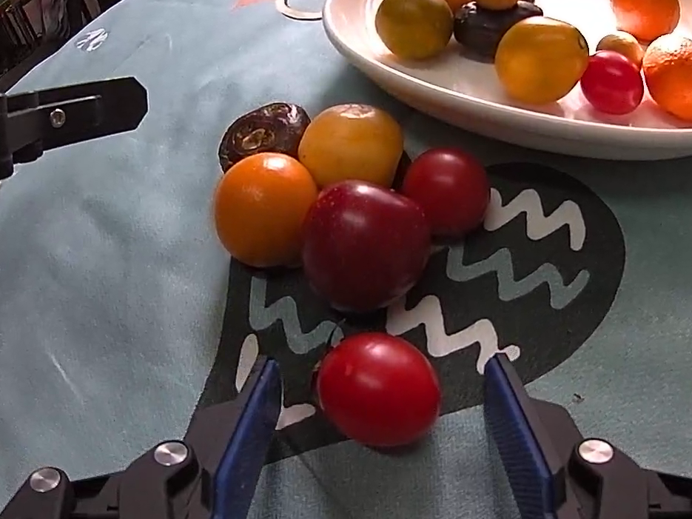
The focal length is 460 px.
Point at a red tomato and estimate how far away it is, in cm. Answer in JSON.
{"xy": [376, 386], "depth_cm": 10.4}
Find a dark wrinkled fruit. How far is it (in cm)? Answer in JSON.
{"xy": [273, 128], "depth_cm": 17.5}
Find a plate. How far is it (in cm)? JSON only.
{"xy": [656, 135], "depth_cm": 12.8}
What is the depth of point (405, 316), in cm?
14.2
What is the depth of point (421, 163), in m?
0.149
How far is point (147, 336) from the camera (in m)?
0.144
